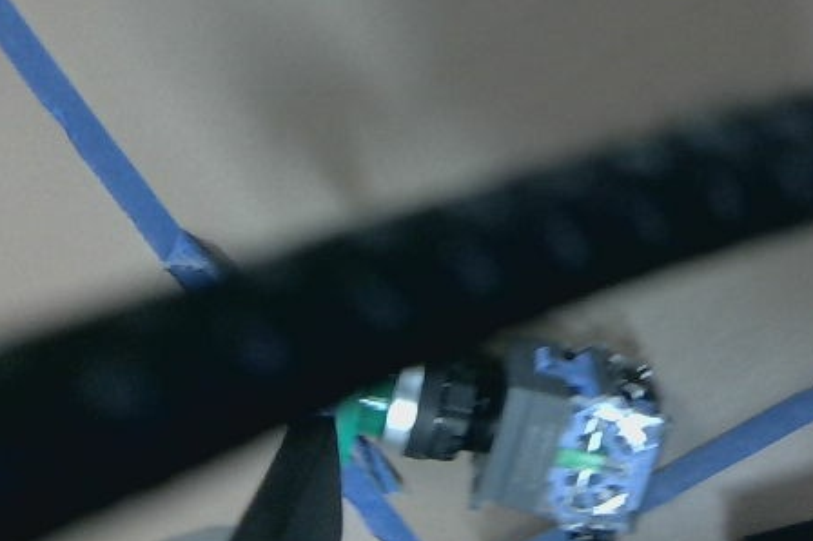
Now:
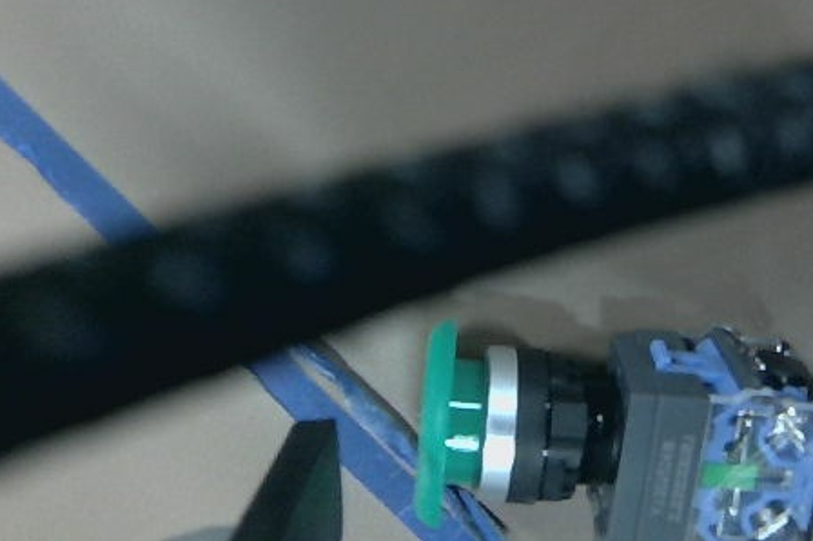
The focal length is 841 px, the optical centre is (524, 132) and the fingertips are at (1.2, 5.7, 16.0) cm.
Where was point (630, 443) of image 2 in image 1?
[505, 424]
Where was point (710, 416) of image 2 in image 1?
[569, 412]
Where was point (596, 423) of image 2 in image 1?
[482, 404]
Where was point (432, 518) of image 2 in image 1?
[342, 462]
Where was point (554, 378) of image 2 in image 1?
[454, 364]
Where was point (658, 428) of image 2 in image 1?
[528, 415]
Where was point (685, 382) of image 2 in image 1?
[555, 383]
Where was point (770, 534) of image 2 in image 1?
[607, 511]
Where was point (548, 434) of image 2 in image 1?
[443, 407]
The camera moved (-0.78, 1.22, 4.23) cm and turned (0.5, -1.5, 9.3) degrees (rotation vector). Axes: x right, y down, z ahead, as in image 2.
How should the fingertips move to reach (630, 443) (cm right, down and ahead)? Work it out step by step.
In image 1: (505, 424)
Lens distortion: small
With the camera's turn undone = (505, 424) rotated by (-0.5, 1.5, -9.3) degrees = (575, 430)
Shift in x = 575 - 630 = -55 px
Pixels from centre = 575 - 524 = 51 px
Depth = (focal length · move right - pixels from centre · move ahead) / shift = (841 · (-0.78) - 51 · 4.23) / (-55) = (-655.98 - 215.73) / (-55) = -871.71 / (-55) = 15.8 cm
Right of the camera = (x - centre x) · depth / focal length = (630 - 524) · 15.8 / 841 = 2.0 cm
Down from the camera = (y - centre y) · depth / focal length = (443 - 132) · 15.8 / 841 = 5.8 cm
Offset = (right, down, depth) - fingertips = (2.0, 5.8, 15.8) - (1.2, 5.7, 16.0) = (0.8, 0.1, -0.2) cm
Between the fingers? yes
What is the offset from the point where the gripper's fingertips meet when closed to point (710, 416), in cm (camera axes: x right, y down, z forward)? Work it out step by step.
In image 1: (569, 412)
Lens distortion: small
With the camera's turn undone = (569, 412) rotated by (-0.5, 1.5, -9.3) degrees = (637, 408)
Shift in x = 637 - 710 = -73 px
Pixels from centre = 637 - 524 = 113 px
Depth = (focal length · move right - pixels from centre · move ahead) / shift = (841 · (-0.78) - 113 · 4.23) / (-73) = (-655.98 - 477.99) / (-73) = -1133.97 / (-73) = 15.5 cm
Right of the camera = (x - centre x) · depth / focal length = (710 - 524) · 15.5 / 841 = 3.4 cm
Down from the camera = (y - centre y) · depth / focal length = (416 - 132) · 15.5 / 841 = 5.2 cm
Offset = (right, down, depth) - fingertips = (3.4, 5.2, 15.5) - (1.2, 5.7, 16.0) = (2.2, -0.5, -0.5) cm
Between the fingers? maybe
